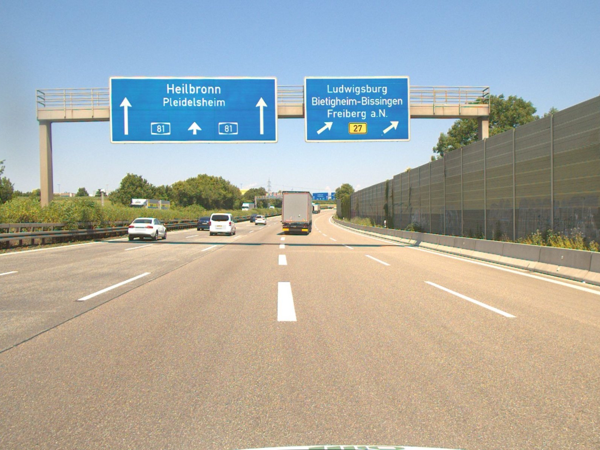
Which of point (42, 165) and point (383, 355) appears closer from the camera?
point (383, 355)

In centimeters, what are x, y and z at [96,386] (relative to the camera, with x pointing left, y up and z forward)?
(186, -140, 561)

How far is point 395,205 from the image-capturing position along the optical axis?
58.5 metres

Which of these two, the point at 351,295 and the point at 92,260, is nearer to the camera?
the point at 351,295

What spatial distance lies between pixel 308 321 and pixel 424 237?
29.5 meters

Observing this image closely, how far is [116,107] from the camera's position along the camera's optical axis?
1339 inches

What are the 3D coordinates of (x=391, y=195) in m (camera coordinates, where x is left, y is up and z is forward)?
(-9.15, 2.79, 59.96)

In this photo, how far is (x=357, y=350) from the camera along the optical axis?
7.22 m

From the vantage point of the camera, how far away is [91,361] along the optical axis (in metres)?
6.58

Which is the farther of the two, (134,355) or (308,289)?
(308,289)

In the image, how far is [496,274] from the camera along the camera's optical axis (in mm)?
18138

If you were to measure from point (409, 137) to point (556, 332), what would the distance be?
87.5 ft

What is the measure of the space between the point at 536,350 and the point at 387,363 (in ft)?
6.88

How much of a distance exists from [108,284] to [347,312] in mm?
6476

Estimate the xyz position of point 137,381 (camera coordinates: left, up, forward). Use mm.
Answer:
(1542, -1416, 5841)

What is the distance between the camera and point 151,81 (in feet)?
112

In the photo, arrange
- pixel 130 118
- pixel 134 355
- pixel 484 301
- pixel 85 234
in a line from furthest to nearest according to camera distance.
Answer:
pixel 85 234
pixel 130 118
pixel 484 301
pixel 134 355

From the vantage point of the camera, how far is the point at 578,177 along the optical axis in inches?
845

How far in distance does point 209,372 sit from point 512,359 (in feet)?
11.1

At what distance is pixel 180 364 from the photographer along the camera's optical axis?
21.3 ft

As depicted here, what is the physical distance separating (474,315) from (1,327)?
286 inches

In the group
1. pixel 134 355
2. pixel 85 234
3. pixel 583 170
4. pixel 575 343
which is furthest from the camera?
pixel 85 234

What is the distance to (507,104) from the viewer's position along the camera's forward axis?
6574 centimetres
